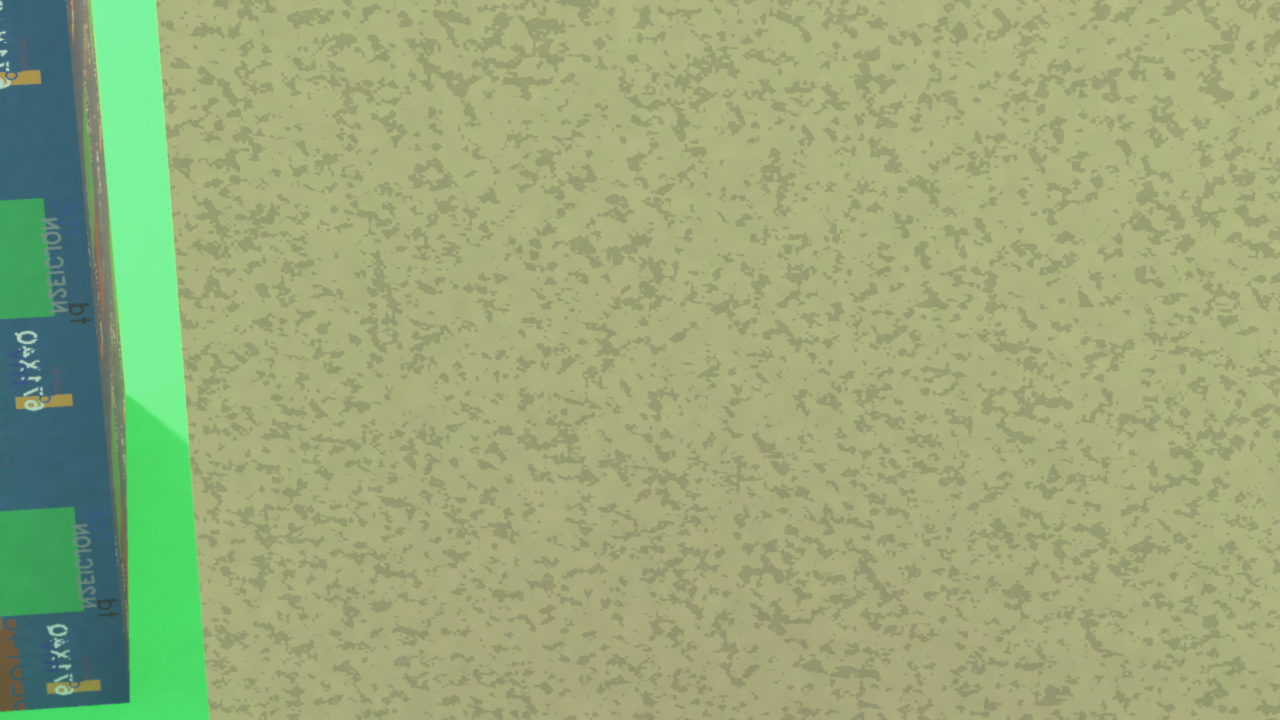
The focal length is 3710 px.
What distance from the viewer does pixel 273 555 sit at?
1.450ft

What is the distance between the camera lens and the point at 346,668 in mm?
451

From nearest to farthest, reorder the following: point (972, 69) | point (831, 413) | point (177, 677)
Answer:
point (972, 69), point (831, 413), point (177, 677)

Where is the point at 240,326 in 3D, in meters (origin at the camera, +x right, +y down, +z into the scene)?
(-0.045, -0.004, 0.422)

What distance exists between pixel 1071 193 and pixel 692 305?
0.045 meters

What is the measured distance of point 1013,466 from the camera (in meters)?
0.420

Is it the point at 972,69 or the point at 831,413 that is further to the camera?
the point at 831,413

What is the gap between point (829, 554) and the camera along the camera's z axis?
0.431m

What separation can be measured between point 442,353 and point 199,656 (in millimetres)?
132

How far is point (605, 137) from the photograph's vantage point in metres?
0.400

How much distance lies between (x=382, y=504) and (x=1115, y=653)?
0.288 feet

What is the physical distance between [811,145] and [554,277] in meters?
0.034

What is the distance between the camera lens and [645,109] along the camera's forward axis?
1.304ft

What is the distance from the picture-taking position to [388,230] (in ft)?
1.349

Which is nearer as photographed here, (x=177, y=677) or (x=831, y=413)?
(x=831, y=413)

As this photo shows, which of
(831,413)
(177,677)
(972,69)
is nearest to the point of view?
(972,69)

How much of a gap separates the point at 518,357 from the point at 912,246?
0.048 m

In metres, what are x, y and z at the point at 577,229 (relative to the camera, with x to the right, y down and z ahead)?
(-0.007, -0.014, 0.408)

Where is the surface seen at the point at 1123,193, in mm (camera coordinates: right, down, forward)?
(52, -18, 396)

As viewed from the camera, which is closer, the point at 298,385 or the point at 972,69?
the point at 972,69

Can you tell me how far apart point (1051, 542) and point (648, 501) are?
4.7 centimetres

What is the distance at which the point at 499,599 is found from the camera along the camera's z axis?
1.449 feet

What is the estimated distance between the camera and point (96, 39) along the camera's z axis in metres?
0.671
